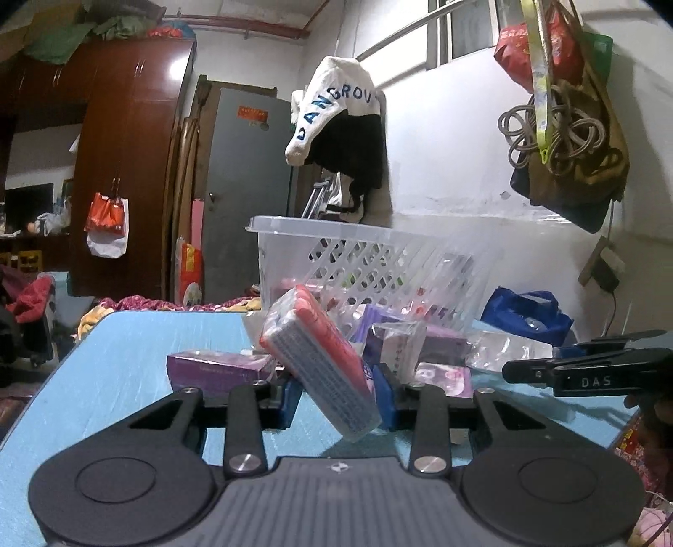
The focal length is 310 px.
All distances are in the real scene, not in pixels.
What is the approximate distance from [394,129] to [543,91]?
0.991 metres

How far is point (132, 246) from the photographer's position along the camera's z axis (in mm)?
1924

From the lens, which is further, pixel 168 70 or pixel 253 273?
pixel 253 273

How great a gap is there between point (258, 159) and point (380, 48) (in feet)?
5.390

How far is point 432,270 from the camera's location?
0.311 metres

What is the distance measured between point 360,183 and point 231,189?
4.998 feet

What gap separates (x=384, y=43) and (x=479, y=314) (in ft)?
4.165

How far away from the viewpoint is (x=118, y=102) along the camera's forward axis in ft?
5.131

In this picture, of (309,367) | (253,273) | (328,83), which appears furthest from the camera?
(253,273)

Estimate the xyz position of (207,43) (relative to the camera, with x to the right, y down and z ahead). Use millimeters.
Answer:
(-1265, -2496, 2098)

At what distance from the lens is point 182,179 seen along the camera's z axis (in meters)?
2.247

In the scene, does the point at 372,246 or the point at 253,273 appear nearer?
the point at 372,246

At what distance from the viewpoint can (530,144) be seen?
1.742ft

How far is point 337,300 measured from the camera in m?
0.285

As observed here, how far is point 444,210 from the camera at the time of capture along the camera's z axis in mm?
1096

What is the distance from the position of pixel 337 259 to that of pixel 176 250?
2.379 metres

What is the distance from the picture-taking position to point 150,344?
273 mm

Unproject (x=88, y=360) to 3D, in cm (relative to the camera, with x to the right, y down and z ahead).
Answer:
(-22.4, 5.5, 21.3)

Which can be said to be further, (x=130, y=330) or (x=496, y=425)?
(x=130, y=330)

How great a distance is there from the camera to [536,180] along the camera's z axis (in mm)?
542

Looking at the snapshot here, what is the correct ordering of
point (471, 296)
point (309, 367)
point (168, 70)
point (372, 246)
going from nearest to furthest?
point (309, 367)
point (372, 246)
point (471, 296)
point (168, 70)

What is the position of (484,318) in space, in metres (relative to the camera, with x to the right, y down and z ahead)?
(0.408, 0.054, 0.803)

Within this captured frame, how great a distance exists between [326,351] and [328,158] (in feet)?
4.367
